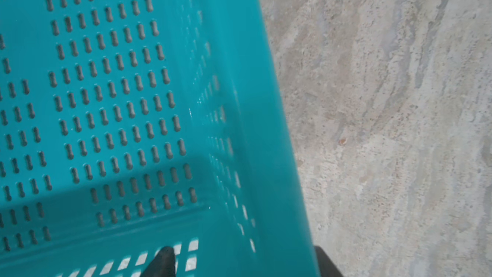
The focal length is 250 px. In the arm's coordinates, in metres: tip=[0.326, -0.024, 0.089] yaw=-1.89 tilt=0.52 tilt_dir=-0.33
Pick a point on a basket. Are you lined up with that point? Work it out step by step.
Basket: pixel (90, 135)
Spot straight below the gripper: (240, 197)
Error right in the picture ~ -0.100 m
Error up in the picture ~ 0.040 m
Picture right, in the arm's axes = (cos(yaw), sin(yaw)) = (cos(-1.89), sin(-1.89)) = (-0.314, -0.949)
Picture up, in the arm's axes = (-sin(yaw), cos(yaw)) = (0.949, -0.314)
Move = error right * picture right + error up * picture up = -0.100 * (-0.314, -0.949) + 0.040 * (0.949, -0.314) = (0.069, 0.082) m
Target = tip + move = (0.326, -0.024) + (0.069, 0.082) = (0.395, 0.058) m
Length of the move = sqrt(0.069**2 + 0.082**2) = 0.107 m
Lined up (within 0.02 m)? 0.107 >= 0.02, so no
